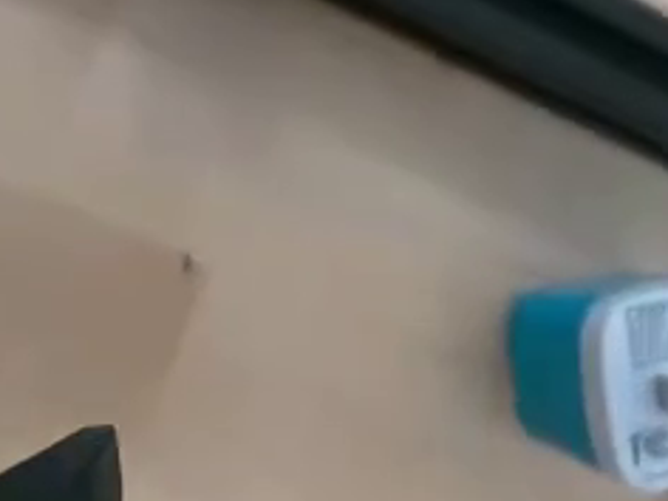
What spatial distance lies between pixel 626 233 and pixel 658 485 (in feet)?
0.190

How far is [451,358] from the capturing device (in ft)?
0.579

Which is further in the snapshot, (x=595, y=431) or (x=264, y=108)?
(x=264, y=108)

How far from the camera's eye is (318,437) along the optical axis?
17.1 centimetres

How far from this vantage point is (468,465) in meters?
0.177

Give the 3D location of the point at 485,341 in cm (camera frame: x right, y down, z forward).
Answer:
(2.9, 1.8, 17.8)

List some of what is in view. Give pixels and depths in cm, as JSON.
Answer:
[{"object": "small blue-and-white plug adapter", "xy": [652, 380], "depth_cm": 14.3}]

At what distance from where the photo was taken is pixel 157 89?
166 millimetres

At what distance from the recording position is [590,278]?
0.591ft

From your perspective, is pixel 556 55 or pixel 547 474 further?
pixel 547 474

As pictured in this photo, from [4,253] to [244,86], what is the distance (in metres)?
0.051

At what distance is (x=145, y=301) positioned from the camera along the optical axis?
165 mm

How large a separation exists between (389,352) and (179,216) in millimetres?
46

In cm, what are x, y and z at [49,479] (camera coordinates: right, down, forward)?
(-2.7, 2.2, 8.7)

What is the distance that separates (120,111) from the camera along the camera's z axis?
0.164 meters

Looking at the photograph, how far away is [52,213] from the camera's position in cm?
16.2

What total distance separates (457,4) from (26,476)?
0.349 feet
